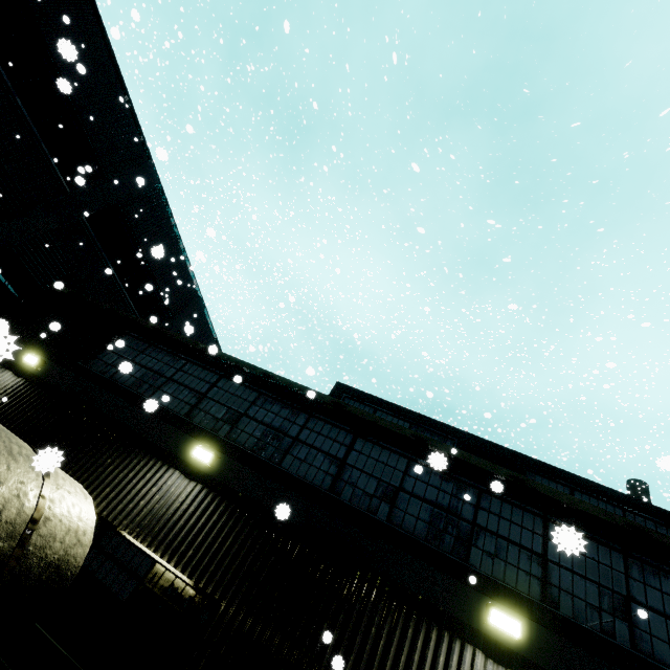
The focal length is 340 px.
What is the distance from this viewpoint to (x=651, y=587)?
218 inches

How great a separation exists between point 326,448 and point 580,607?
4950mm

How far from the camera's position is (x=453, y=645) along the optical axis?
4.96 meters

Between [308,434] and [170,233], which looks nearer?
[308,434]

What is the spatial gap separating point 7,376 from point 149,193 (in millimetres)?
11220

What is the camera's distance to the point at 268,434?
762cm

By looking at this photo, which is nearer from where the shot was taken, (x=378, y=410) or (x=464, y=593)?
(x=464, y=593)

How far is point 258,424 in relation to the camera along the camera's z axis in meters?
7.81

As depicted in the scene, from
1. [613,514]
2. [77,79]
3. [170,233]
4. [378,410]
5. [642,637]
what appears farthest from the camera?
[170,233]

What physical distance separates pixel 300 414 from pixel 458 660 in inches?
195

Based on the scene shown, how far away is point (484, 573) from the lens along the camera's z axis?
5629mm

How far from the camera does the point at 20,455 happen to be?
3734mm

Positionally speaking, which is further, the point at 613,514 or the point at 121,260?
the point at 121,260

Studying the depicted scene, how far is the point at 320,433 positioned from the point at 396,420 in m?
4.39

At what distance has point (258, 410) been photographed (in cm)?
808

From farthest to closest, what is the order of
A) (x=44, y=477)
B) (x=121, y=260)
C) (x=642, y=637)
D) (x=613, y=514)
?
(x=121, y=260), (x=613, y=514), (x=642, y=637), (x=44, y=477)

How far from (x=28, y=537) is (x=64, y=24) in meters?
16.8

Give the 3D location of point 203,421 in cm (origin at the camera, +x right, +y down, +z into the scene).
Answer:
(-310, 204, 789)

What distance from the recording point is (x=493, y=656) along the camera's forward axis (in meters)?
4.86

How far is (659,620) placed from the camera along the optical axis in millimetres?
5234

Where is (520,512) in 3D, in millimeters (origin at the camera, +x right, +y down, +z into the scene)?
(3538, 3379, 6379)

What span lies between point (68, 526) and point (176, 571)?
2.35 m

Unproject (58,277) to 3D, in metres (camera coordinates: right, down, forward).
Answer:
(-11.65, -2.40, 14.09)
